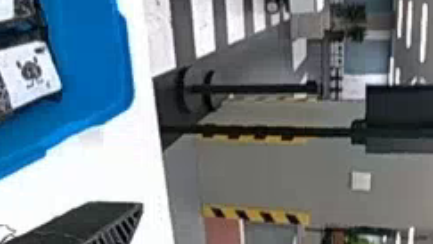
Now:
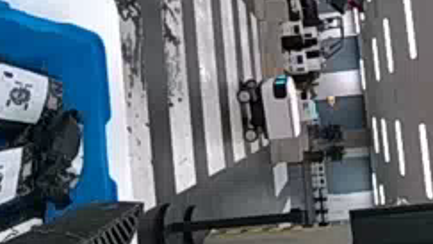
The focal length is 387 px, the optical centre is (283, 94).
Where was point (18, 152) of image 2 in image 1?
out of view
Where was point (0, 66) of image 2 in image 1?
out of view
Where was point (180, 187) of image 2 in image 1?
[200, 52]
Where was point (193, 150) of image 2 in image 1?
[213, 17]
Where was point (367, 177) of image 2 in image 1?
[385, 60]
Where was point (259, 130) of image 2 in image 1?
[281, 3]
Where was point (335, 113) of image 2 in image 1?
out of view
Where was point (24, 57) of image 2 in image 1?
out of view
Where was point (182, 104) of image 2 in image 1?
out of view
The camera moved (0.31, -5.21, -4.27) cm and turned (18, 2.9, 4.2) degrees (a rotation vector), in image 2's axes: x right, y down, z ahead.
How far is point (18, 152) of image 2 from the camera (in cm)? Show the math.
Match in image 1: out of view, so can't triangulate
Depth by eye ~ 39.9 cm
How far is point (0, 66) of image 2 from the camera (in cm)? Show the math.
Match in image 1: out of view, so can't triangulate
Depth by eye ~ 39.0 cm
